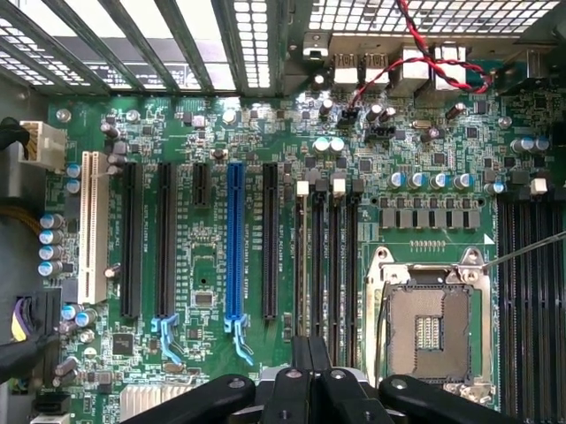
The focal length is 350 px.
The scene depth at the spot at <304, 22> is 0.171m.
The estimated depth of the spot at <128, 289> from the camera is 0.201m.
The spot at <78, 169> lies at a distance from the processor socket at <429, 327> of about 0.229m.
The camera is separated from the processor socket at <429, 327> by 0.209m.
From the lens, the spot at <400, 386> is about 0.103m away.
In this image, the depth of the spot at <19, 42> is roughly 0.153m.
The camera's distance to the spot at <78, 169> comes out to 0.202m.
